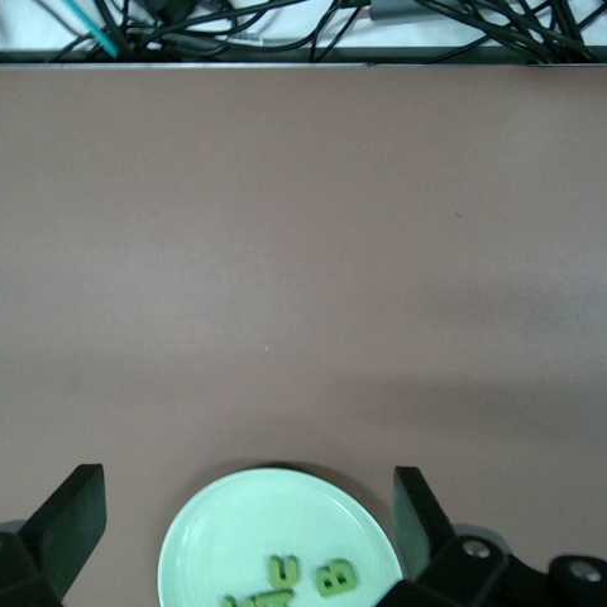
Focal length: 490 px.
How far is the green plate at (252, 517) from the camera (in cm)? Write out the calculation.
True size ≈ 17.9 cm
Edge pixels: (166, 537), (386, 537)
Size in pixels = 386 - 166 = 220 px
Depth = focal length · true size / size in pixels = 490 · 17.9 / 220 = 39.9 cm
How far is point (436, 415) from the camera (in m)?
0.40
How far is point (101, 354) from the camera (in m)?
0.44
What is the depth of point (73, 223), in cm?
44.1
